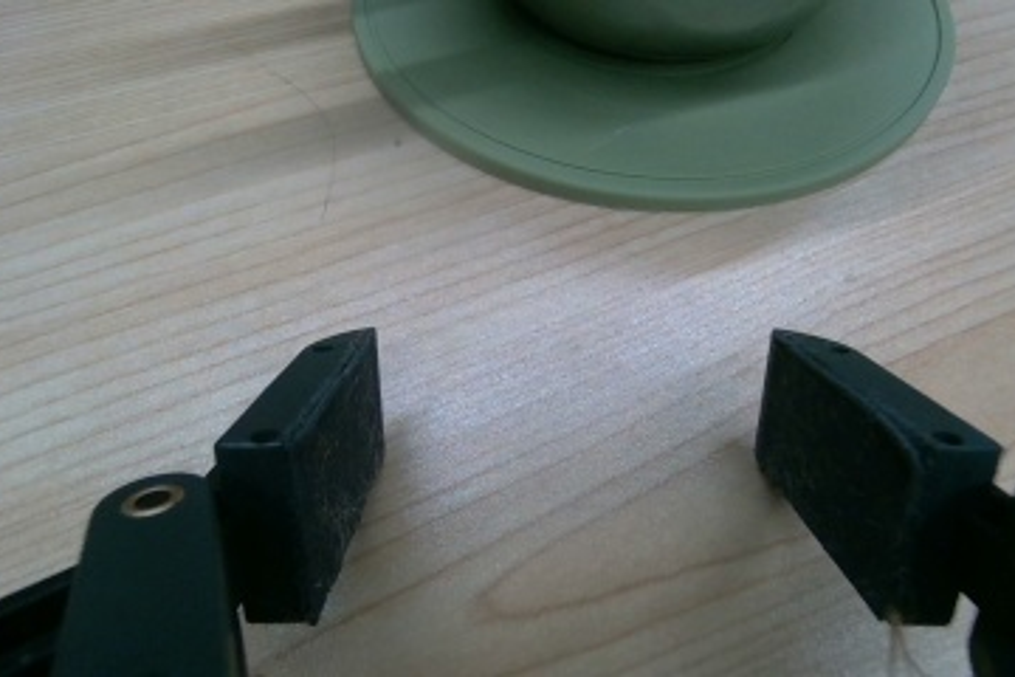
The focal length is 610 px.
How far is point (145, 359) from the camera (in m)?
0.115
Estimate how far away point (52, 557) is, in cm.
9.8
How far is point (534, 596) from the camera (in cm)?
9.5
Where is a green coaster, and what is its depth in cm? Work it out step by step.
Pixel: (745, 131)
Edge pixels: (393, 104), (934, 104)
Span in the image = 934 - 393 = 541 px
Physical span: about 13.0 cm
Depth = focal length * physical span / span in the image = 610 * 13.0 / 541 = 14.7 cm
